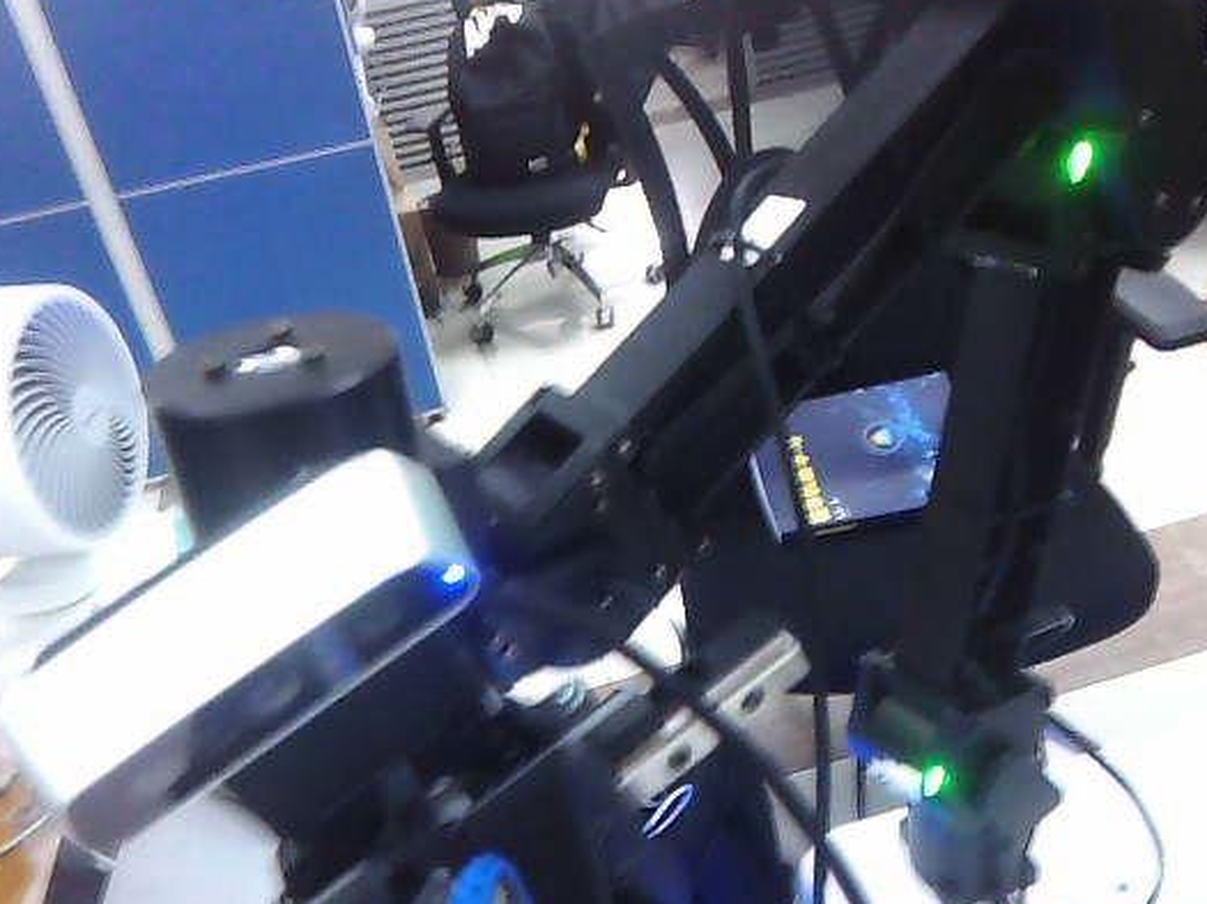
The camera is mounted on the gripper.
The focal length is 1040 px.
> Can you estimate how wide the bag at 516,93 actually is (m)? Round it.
approx. 0.3 m
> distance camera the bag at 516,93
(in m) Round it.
approx. 2.6 m
